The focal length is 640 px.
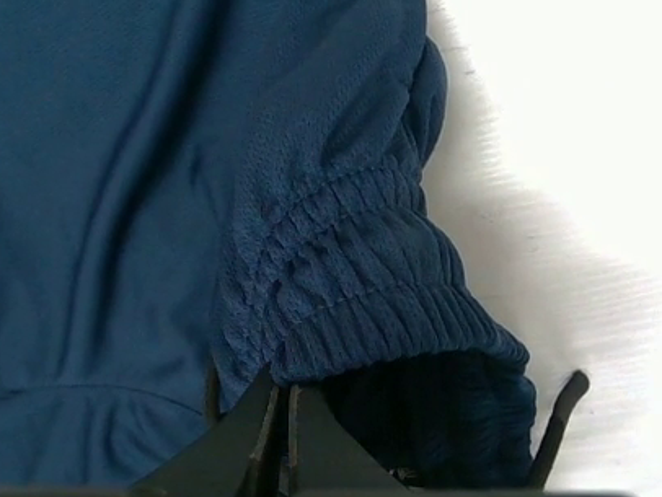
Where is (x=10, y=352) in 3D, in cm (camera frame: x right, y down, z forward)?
(-16.4, 5.4, 31.7)

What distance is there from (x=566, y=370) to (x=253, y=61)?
0.172m

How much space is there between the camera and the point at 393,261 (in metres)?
0.151

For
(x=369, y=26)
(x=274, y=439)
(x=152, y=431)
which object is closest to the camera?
(x=274, y=439)

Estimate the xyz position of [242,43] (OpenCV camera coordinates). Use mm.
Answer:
(-34, -78, 248)

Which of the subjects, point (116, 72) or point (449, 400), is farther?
point (116, 72)

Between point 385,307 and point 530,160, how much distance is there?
0.116 meters

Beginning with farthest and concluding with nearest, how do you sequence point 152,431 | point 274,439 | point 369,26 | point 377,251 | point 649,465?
point 152,431 → point 649,465 → point 369,26 → point 377,251 → point 274,439

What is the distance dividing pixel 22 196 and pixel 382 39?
186mm

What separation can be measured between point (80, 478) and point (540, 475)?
238mm

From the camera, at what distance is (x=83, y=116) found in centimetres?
26.8

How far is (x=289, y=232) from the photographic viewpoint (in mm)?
160

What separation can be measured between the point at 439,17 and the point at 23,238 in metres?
0.208

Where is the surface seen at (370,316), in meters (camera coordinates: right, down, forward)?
(0.009, 0.016, 0.144)

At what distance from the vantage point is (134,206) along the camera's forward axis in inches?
10.95

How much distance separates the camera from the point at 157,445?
302 millimetres

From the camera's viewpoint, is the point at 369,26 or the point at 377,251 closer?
the point at 377,251

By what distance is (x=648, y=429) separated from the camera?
248mm

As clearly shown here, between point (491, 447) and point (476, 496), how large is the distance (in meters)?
0.160

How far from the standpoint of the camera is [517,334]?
0.251 metres

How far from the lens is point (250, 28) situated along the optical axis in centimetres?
24.4

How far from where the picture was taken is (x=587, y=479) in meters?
0.260

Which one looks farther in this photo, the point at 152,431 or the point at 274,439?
the point at 152,431
